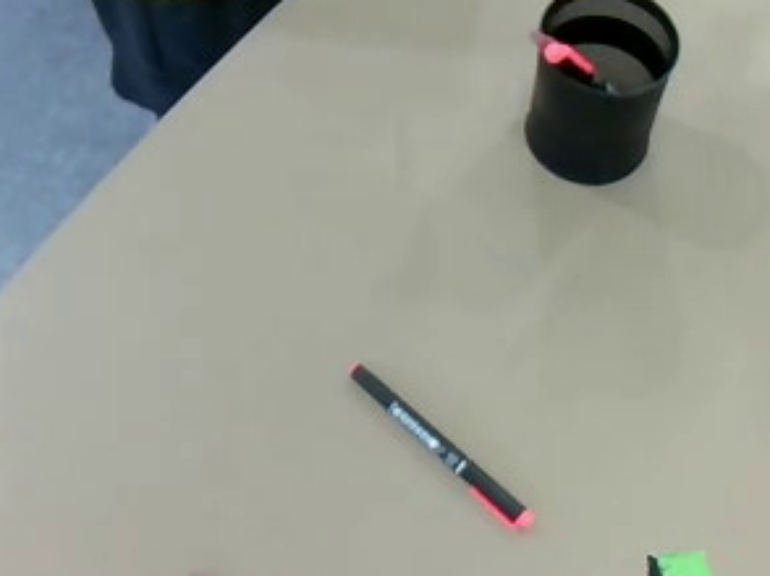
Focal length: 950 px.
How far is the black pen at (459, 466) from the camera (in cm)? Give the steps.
Physical size: about 13.5 cm
Edges: (352, 374), (530, 528)
Size in pixels = sqrt((530 - 352)^2 + (528 - 374)^2) = 235 px
Depth = focal length * physical size / size in pixels = 950 * 13.5 / 235 = 54.6 cm
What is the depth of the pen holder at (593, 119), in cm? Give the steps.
Physical size: about 7.5 cm
Edges: (535, 75), (662, 94)
Size in pixels = sqrt((662 - 535)^2 + (94 - 75)^2) = 128 px
Depth = focal length * physical size / size in pixels = 950 * 7.5 / 128 = 55.7 cm
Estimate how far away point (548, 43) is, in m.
0.52
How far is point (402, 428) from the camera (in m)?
0.54
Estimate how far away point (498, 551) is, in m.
0.51
